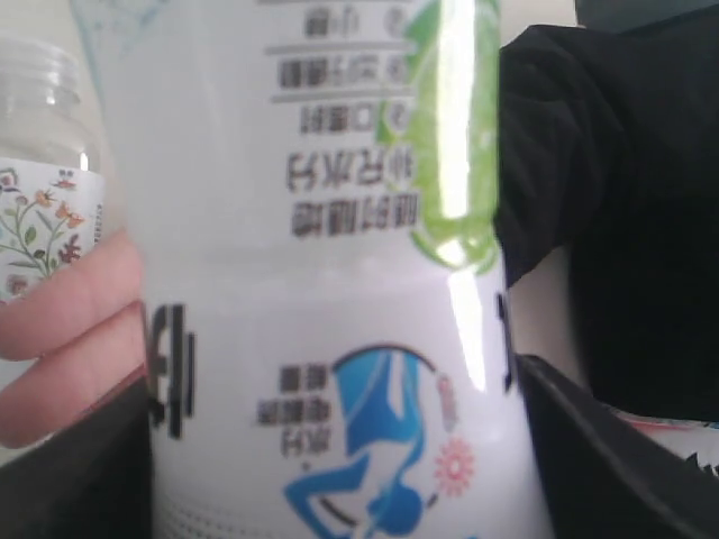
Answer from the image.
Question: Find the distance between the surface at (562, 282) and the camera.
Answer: 55.2 cm

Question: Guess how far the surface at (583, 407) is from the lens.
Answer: 9.3 cm

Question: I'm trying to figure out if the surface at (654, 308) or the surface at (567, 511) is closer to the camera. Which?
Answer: The surface at (567, 511)

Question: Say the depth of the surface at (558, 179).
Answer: 36.9 cm

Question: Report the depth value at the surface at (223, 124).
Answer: 6.6 cm

